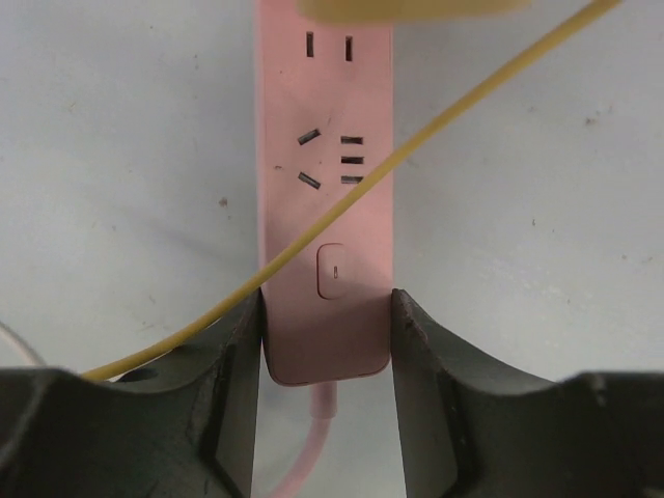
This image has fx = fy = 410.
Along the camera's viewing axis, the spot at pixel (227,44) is 168 mm out.
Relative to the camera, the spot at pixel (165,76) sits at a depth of 175 mm.
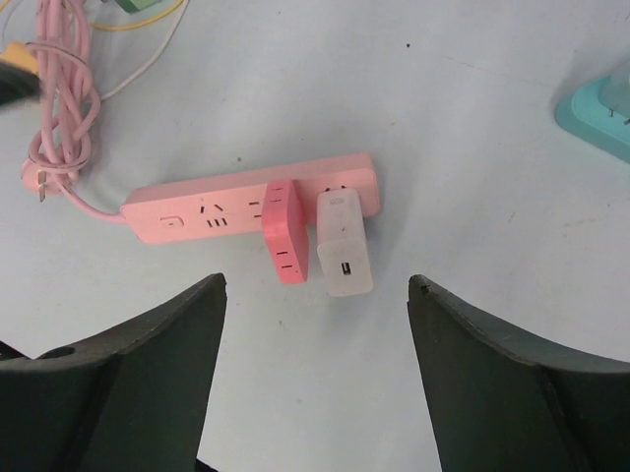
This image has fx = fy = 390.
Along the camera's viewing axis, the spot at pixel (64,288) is 355 mm out.
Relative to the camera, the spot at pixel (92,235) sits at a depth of 355 mm.
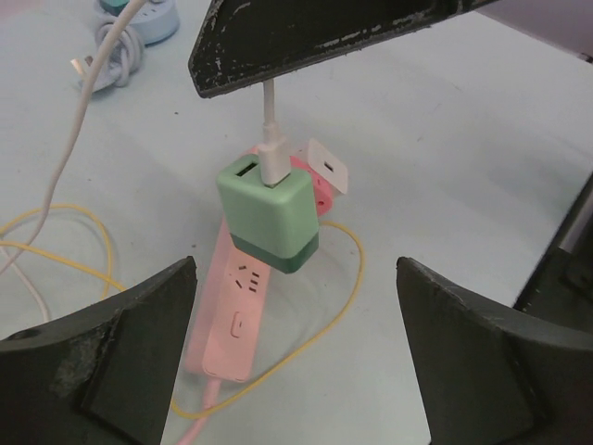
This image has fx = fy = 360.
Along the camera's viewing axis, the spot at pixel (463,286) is 318 mm out.
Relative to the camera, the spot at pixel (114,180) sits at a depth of 367 mm.
